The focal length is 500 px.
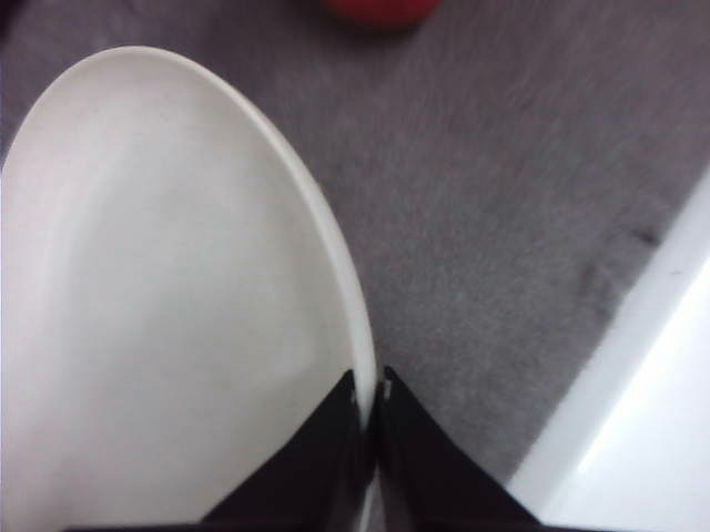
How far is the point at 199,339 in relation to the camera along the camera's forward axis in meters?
0.170

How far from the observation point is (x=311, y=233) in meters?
0.141

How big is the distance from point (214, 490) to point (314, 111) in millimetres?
155

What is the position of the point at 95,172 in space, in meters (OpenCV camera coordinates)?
(-0.105, -0.036, 0.195)

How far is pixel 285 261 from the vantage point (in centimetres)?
15.0

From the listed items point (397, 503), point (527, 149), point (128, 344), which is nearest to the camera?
point (397, 503)

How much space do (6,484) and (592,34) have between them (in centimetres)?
30.1

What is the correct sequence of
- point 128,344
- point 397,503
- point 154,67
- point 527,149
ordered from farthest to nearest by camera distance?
point 527,149 > point 128,344 > point 154,67 > point 397,503

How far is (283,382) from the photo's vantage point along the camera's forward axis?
152 millimetres

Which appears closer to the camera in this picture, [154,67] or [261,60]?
[154,67]

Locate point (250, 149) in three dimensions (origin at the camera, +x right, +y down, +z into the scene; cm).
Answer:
(-3.6, -3.5, 15.2)

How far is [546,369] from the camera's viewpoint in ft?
0.660

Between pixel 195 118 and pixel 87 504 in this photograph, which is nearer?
pixel 195 118

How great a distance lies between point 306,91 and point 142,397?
14.3cm

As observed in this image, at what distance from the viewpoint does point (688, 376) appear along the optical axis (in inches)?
7.69

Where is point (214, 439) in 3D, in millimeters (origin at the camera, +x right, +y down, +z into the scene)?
(-51, 57, 167)

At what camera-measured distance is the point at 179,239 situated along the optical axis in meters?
0.175

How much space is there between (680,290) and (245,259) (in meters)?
0.166

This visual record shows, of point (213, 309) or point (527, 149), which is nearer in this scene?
point (213, 309)

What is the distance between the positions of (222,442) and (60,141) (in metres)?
0.130

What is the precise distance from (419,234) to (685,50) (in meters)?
0.132

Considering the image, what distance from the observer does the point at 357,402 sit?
106 mm

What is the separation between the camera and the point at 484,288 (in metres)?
0.207
